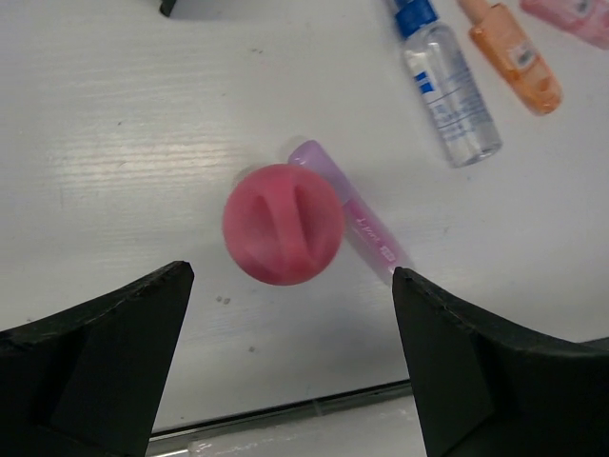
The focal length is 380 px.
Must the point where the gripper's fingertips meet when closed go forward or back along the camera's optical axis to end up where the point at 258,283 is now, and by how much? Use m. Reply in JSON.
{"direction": "forward", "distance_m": 0.101}

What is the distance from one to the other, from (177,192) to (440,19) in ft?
0.685

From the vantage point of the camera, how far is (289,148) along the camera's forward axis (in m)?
0.243

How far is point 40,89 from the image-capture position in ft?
0.698

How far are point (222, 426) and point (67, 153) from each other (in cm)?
20.4

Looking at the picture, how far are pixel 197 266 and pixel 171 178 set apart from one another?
0.189 feet

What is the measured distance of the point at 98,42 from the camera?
0.215 meters

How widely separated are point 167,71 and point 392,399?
0.891 feet

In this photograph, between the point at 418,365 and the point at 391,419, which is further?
the point at 391,419

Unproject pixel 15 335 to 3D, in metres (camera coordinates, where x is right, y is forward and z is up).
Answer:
(-0.060, 0.076, -0.021)

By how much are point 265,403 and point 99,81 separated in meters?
0.233

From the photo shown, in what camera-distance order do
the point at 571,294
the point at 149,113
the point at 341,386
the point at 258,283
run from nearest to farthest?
the point at 149,113 < the point at 258,283 < the point at 341,386 < the point at 571,294

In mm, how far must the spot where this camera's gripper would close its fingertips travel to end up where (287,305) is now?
112

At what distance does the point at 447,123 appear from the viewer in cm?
24.3

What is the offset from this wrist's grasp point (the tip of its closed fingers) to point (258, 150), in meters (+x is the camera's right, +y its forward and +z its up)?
(-0.024, 0.090, 0.069)

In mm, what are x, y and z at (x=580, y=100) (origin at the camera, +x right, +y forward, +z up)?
(207, 276, 98)

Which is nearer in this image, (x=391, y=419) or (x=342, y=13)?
(x=342, y=13)

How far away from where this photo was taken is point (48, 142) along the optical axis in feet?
0.712

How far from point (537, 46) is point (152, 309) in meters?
0.305

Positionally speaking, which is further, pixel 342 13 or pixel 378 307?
pixel 378 307

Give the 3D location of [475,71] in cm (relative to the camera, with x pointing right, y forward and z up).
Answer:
(11.9, 25.9, 11.2)

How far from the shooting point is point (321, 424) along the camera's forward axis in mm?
267

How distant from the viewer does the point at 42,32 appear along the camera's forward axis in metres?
0.210

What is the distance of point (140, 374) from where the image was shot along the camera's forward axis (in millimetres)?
108

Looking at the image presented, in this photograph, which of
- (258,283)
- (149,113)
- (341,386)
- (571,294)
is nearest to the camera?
(149,113)

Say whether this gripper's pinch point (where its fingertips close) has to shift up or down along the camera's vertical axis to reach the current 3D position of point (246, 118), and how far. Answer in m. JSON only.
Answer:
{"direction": "up", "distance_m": 0.088}

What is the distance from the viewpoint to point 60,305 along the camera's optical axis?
0.753 feet
